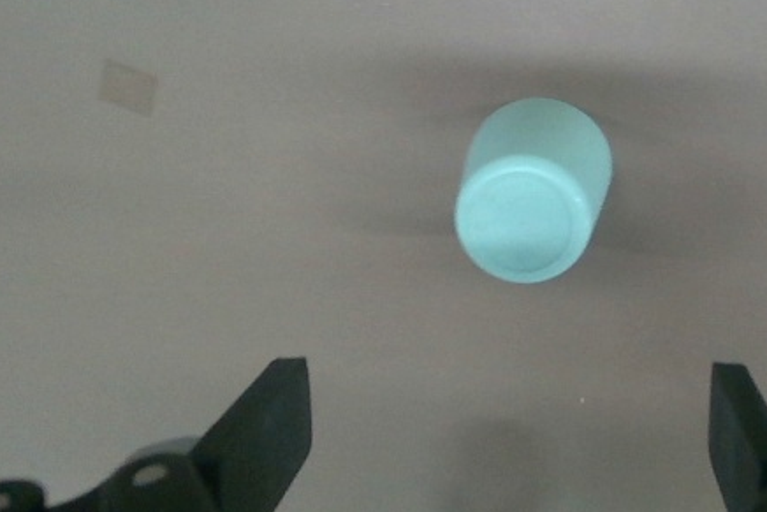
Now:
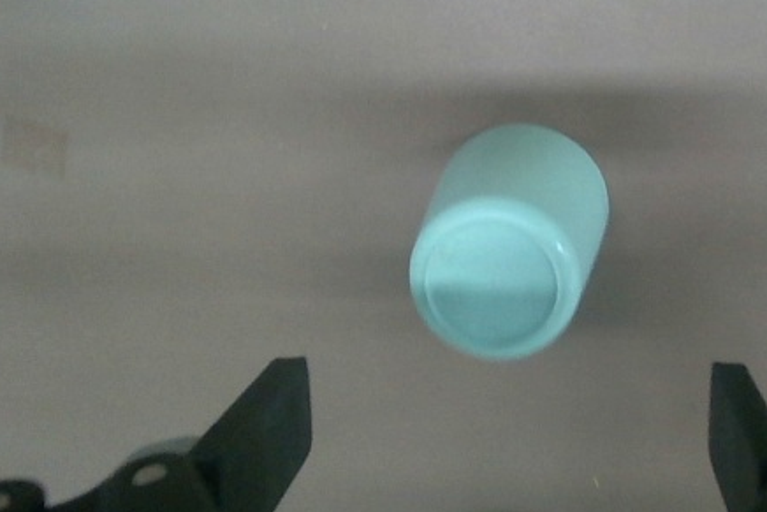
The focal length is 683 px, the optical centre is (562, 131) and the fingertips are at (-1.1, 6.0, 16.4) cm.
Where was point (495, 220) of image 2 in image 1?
[528, 173]
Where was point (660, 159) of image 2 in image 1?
[658, 135]
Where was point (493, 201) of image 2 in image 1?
[526, 158]
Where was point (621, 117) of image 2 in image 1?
[629, 98]
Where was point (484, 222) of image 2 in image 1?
[519, 175]
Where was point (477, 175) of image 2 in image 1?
[512, 136]
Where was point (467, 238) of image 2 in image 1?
[504, 186]
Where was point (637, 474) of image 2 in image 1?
[619, 395]
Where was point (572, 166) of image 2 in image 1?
[587, 135]
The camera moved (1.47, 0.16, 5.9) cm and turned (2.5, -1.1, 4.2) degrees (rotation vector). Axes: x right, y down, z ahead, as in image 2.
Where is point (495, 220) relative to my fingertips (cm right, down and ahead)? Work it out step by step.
In image 1: (528, 173)
Lens distortion: small
Corrected for the turn = (528, 173) rotated by (-2.5, 1.1, -4.2) degrees = (545, 205)
Parallax in x = 545 - 495 = 50 px
Pixels from centre = 545 - 562 = -17 px
Depth = (focal length * move right - pixels from centre * move ahead) / parallax = (683 * 1.47 - (-17) * 5.9) / 50 = (1004.01 - (-100.3)) / 50 = 1104.31 / 50 = 22.1 cm
Right of the camera = (x - centre x) * depth / focal length = (495 - 562) * 22.1 / 683 = -2.2 cm
Down from the camera = (y - centre y) * depth / focal length = (220 - 131) * 22.1 / 683 = 2.9 cm
From the fingertips = (right, down, depth) - fingertips = (-2.2, 2.9, 22.1) - (-1.1, 6.0, 16.4) = (-1.1, -3.1, 5.7) cm
Between the fingers? no
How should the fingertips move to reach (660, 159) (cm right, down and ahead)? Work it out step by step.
In image 1: (658, 135)
Lens distortion: small, but there's too little parallax to triangulate reliably
Depth by eye: about 29.4 cm
Right of the camera = (x - centre x) * depth / focal length = (660 - 562) * 29.4 / 683 = 4.2 cm
Down from the camera = (y - centre y) * depth / focal length = (159 - 131) * 29.4 / 683 = 1.2 cm
From the fingertips = (right, down, depth) - fingertips = (4.2, 1.2, 29.4) - (-1.1, 6.0, 16.4) = (5.3, -4.8, 13.0) cm
Between the fingers? no
